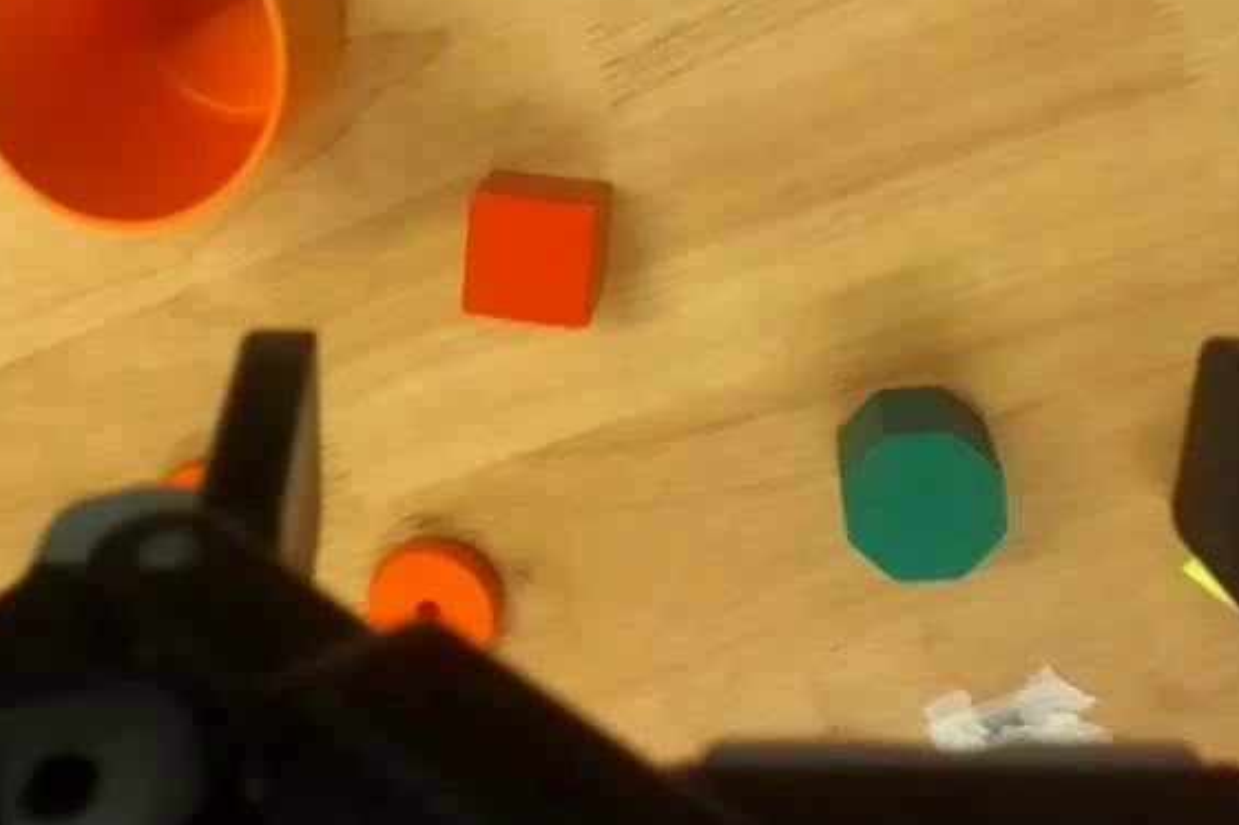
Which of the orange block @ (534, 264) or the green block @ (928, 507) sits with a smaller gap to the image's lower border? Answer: The green block.
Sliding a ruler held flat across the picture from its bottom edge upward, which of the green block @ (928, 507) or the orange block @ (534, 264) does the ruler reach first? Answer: The green block.
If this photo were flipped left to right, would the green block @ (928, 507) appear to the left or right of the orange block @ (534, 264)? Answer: Left.
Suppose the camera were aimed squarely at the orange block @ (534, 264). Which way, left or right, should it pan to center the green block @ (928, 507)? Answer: Right.
